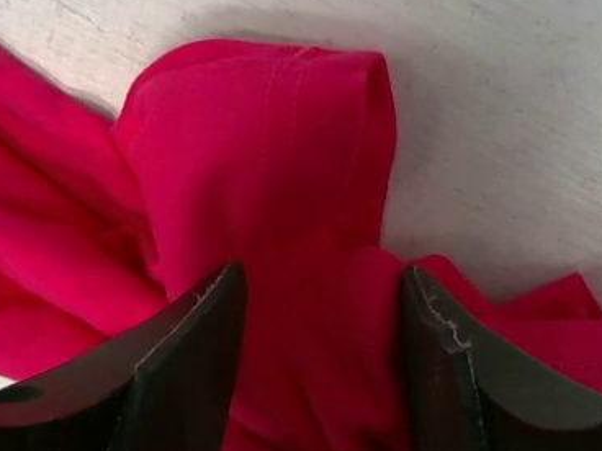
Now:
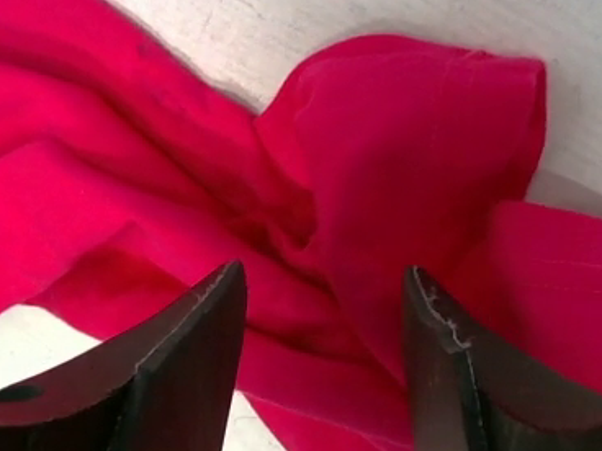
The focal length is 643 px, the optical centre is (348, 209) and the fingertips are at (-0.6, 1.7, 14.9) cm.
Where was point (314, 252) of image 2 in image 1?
[168, 268]
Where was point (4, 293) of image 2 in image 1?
out of view
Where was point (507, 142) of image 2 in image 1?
[347, 143]
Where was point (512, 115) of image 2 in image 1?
[347, 114]
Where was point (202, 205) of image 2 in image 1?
[68, 219]
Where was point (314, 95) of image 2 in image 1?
[152, 109]
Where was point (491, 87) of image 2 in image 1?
[321, 87]
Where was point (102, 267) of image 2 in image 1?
out of view
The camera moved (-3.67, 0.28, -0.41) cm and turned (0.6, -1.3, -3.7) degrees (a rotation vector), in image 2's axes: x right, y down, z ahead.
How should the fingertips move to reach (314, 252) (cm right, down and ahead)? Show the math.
Same point in image 1: (168, 268)
Lens distortion: small
Without the rotation = (168, 268) rotated by (-0.6, 1.3, 3.7) degrees = (180, 263)
Parallax in x = 180 - 314 = -134 px
Pixels from centre = 180 - 348 = -168 px
Depth = (focal length * move right - pixels from centre * move ahead) / parallax = (643 * (-3.67) - (-168) * (-0.41)) / (-134) = (-2359.81 - 68.88) / (-134) = -2428.69 / (-134) = 18.1 cm
Right of the camera = (x - centre x) * depth / focal length = (314 - 348) * 18.1 / 643 = -1.0 cm
Down from the camera = (y - centre y) * depth / focal length = (252 - 209) * 18.1 / 643 = 1.2 cm
Offset = (right, down, depth) - fingertips = (-1.0, 1.2, 18.1) - (-0.6, 1.7, 14.9) = (-0.4, -0.5, 3.2) cm
If I closed now, would that point be between the fingertips? no
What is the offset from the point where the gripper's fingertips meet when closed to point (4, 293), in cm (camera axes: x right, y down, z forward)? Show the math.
Same point in image 1: out of view, so can't triangulate
Estimated depth: about 22.0 cm
Right of the camera = (x - centre x) * depth / focal length = (4 - 348) * 22.0 / 643 = -11.8 cm
Down from the camera = (y - centre y) * depth / focal length = (293 - 209) * 22.0 / 643 = 2.9 cm
Offset = (right, down, depth) - fingertips = (-11.8, 2.9, 22.0) - (-0.6, 1.7, 14.9) = (-11.2, 1.2, 7.1) cm
If I closed now, would that point be between the fingertips? no
